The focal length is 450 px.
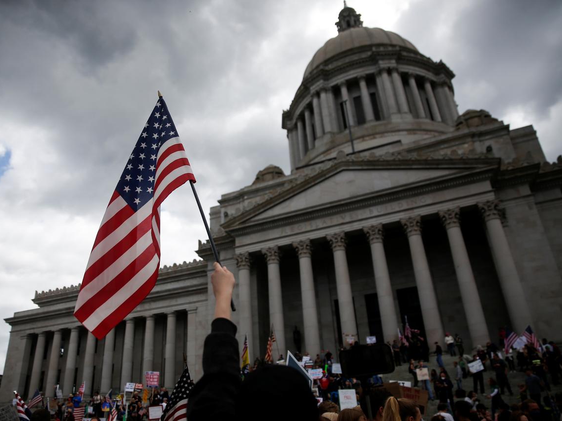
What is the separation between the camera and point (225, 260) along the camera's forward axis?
35.0 meters

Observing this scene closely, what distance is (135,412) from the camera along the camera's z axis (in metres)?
21.7

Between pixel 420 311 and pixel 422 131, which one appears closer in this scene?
pixel 420 311

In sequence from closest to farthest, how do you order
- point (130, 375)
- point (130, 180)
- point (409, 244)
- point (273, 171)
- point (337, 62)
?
point (130, 180) → point (409, 244) → point (130, 375) → point (273, 171) → point (337, 62)

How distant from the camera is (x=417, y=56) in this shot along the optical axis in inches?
2165

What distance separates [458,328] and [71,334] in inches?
1391

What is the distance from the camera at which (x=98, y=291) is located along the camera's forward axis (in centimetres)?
637

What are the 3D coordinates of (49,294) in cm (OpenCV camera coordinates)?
(-2467, 892, 4802)

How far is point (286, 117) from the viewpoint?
61464 mm

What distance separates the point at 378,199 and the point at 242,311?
1239cm

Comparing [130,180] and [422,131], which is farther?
[422,131]

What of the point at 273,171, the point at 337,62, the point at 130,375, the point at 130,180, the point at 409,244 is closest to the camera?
the point at 130,180

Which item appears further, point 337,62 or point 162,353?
point 337,62

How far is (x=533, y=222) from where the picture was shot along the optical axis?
92.5ft

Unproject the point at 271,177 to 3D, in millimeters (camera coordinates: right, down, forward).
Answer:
(-943, -3384, 45322)

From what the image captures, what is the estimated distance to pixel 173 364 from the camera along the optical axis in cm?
3795

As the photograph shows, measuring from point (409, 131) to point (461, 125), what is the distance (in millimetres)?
8586

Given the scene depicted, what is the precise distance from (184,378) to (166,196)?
110 inches

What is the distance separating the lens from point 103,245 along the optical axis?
22.2 feet

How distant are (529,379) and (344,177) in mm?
19182

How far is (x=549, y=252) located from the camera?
1068 inches

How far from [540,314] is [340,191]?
14.4 m

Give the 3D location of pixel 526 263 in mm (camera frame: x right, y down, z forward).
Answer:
(15099, 3267, 27439)
